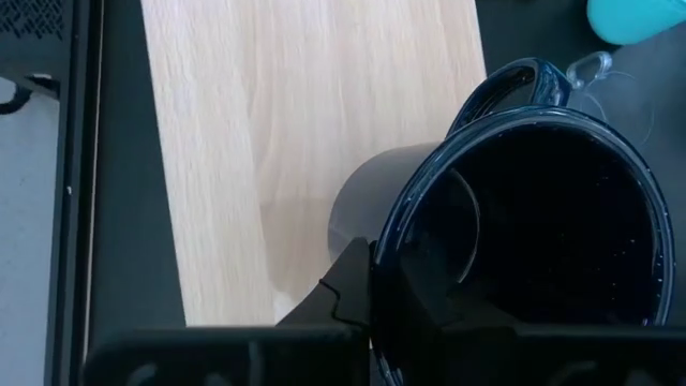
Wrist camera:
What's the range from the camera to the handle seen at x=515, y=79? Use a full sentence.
In this image, the depth of the handle seen at x=515, y=79 is roughly 125 millimeters.
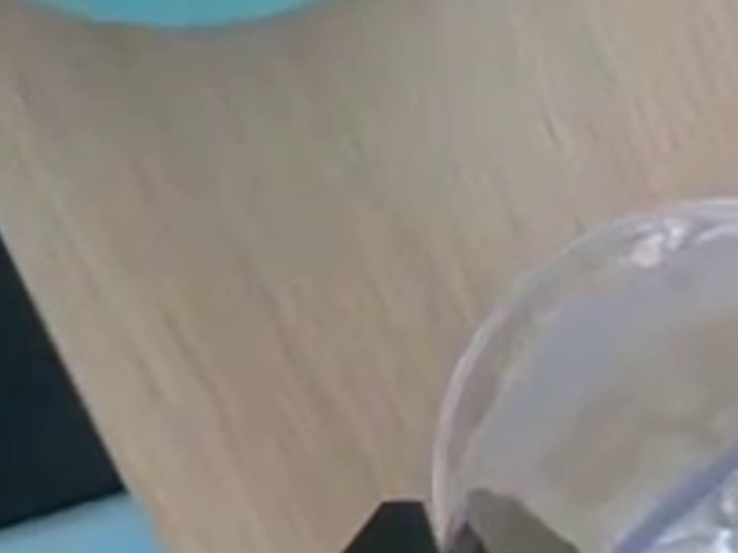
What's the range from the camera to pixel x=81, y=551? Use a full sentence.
In this image, the depth of pixel x=81, y=551 is roughly 294 millimeters.
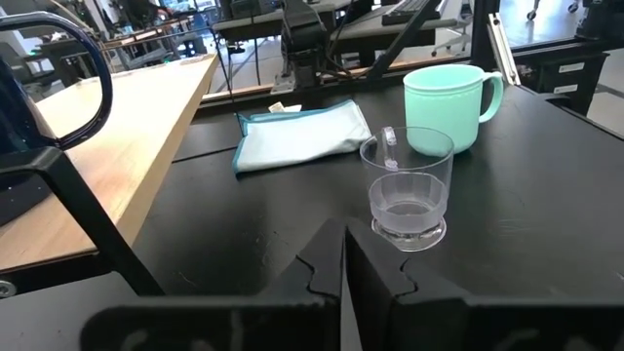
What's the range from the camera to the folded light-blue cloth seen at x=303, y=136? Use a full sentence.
In this image, the depth of the folded light-blue cloth seen at x=303, y=136 is roughly 482 millimeters.
